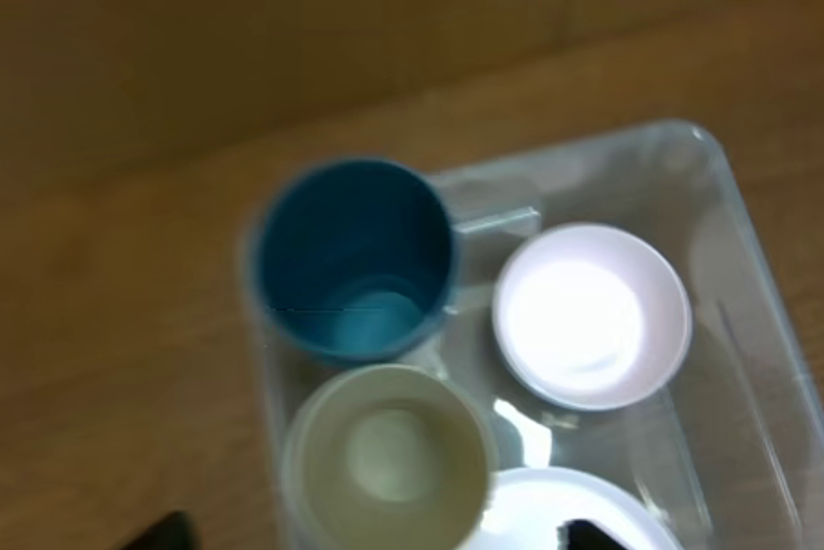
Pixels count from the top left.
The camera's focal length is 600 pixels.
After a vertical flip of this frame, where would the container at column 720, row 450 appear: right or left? right
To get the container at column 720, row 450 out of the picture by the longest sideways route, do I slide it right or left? left
